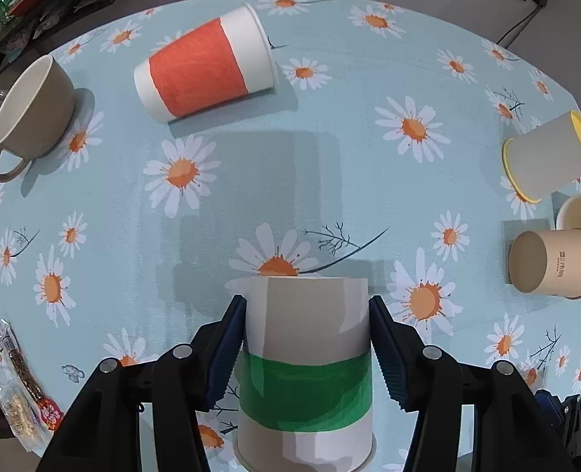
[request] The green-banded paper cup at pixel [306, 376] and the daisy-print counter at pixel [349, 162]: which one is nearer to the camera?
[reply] The green-banded paper cup
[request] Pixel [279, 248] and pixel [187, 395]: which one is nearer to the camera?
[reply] Pixel [187, 395]
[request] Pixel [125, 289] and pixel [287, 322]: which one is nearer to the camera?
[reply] Pixel [287, 322]
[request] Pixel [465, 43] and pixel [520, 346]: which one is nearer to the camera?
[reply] Pixel [520, 346]
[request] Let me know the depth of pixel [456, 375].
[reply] 5.8 centimetres
